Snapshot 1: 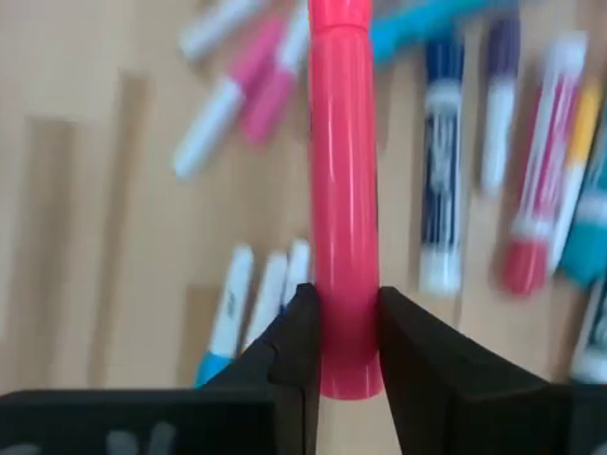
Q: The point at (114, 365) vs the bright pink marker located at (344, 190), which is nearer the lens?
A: the bright pink marker located at (344, 190)
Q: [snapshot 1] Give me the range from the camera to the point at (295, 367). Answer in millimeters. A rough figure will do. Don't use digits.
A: sixty-four millimetres
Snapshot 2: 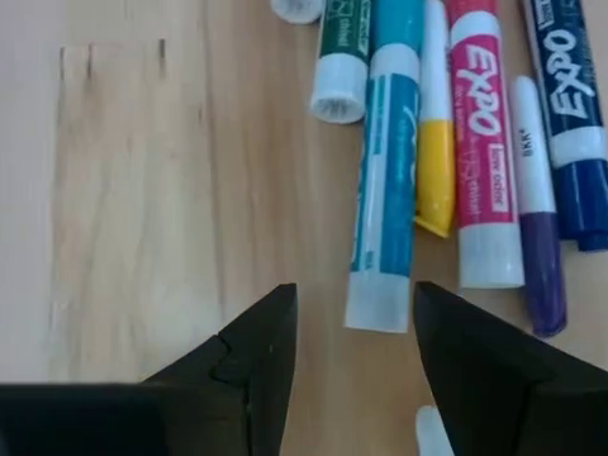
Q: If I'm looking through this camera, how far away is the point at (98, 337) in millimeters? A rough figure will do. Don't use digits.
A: one hundred thirty-two millimetres
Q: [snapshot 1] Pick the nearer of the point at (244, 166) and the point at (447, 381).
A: the point at (447, 381)
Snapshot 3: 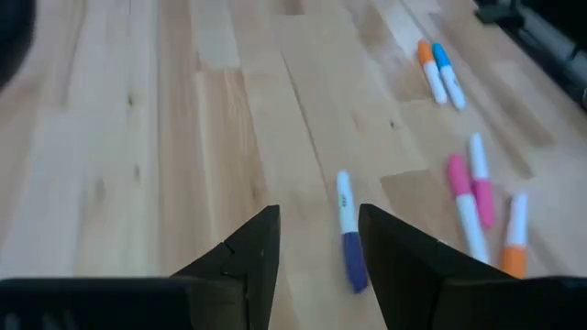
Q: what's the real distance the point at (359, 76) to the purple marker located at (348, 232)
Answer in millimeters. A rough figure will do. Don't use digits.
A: one hundred sixty-eight millimetres
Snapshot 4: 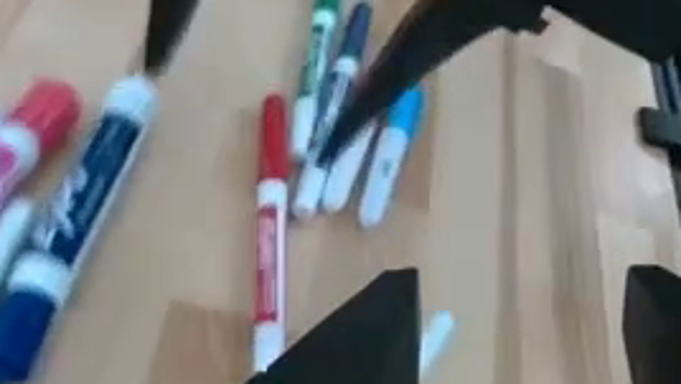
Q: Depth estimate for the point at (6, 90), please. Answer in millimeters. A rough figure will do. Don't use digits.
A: three hundred fourteen millimetres
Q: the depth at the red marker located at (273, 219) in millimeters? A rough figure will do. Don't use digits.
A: three hundred eight millimetres
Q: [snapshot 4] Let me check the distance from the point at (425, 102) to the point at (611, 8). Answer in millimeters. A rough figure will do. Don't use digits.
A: one hundred ninety-six millimetres
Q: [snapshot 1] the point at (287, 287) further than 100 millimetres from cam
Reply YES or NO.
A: YES
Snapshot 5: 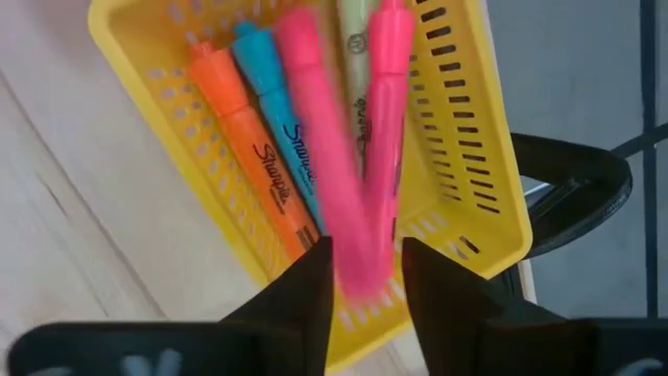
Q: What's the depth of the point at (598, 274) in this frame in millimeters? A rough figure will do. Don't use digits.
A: one thousand five hundred seventy-five millimetres
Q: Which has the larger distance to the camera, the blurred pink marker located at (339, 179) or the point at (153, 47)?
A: the blurred pink marker located at (339, 179)
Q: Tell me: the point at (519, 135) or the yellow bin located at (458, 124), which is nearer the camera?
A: the yellow bin located at (458, 124)
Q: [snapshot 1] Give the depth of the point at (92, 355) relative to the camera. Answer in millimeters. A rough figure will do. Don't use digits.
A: one hundred ninety-eight millimetres
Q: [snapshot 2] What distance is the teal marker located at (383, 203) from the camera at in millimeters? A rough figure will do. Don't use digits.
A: one hundred twenty-two millimetres
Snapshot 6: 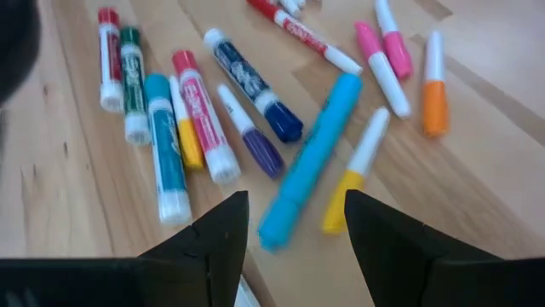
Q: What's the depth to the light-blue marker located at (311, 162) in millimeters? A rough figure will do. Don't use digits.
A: one hundred sixty millimetres
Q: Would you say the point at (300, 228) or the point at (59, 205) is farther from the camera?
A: the point at (59, 205)
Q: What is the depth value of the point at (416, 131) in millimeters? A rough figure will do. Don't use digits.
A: one hundred seventy-four millimetres
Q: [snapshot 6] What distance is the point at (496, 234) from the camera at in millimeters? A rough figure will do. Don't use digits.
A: one hundred forty-two millimetres
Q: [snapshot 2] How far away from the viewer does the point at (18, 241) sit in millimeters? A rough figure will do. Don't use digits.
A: one hundred forty millimetres
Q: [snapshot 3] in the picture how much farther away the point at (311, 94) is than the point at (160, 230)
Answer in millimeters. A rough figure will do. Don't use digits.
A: seventy-seven millimetres
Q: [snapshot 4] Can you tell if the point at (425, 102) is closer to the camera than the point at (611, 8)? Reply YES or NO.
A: NO
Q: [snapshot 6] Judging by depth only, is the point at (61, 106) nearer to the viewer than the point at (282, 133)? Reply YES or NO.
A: NO
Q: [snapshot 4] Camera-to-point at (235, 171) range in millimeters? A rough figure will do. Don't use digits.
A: three hundred twenty-seven millimetres
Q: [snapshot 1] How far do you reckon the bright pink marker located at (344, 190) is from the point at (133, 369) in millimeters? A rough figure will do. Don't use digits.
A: one hundred fifty-four millimetres
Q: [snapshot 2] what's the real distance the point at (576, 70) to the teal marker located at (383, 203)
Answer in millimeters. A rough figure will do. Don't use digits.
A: eighty millimetres
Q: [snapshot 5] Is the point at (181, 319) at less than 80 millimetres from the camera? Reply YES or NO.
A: NO
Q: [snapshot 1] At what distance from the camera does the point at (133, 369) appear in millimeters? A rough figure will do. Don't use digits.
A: one hundred ninety-seven millimetres
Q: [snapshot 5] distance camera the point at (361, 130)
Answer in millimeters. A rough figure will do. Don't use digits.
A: one hundred forty-one millimetres
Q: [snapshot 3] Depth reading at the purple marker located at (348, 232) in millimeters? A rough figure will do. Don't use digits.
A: two hundred millimetres
